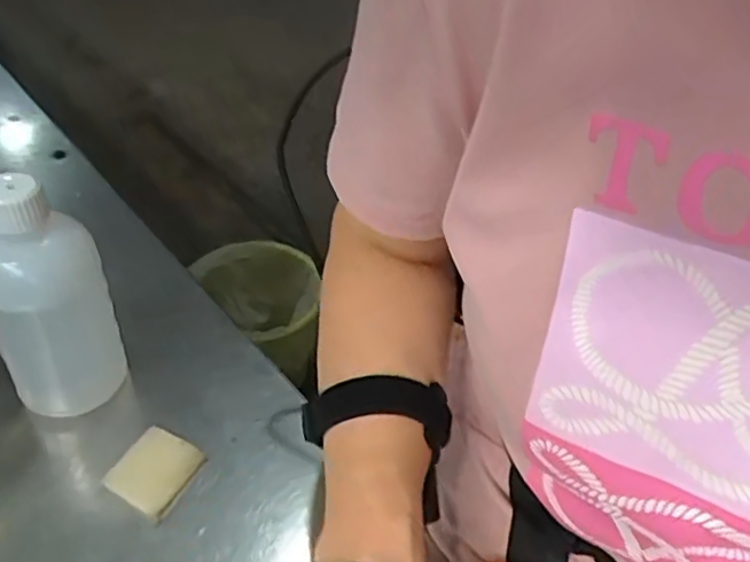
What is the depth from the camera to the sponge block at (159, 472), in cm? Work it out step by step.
Edges: (179, 436), (128, 503)
Physical size across the view ≈ 5.6 cm
Size in the image = √((179 − 128)² + (503 − 436)²) = 84 px
Focal length ≈ 700 px
Distance from the camera = focal length × physical size ÷ size in the image = 700 × 5.6 ÷ 84 = 46.7 cm
